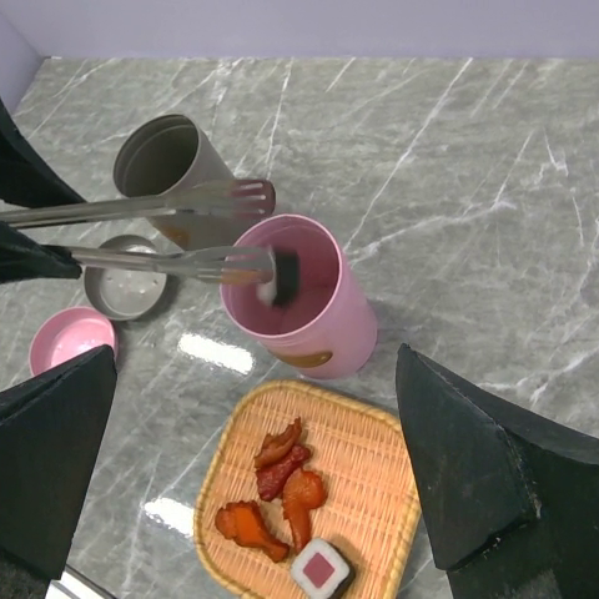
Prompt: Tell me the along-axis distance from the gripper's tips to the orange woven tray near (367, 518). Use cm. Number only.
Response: 4.6

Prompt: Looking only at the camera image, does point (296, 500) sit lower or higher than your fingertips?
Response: lower

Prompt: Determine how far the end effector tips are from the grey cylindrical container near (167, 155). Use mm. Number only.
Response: 449

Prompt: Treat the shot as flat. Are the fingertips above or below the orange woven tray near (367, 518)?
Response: above

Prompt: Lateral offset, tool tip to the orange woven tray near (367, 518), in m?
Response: 0.091 right

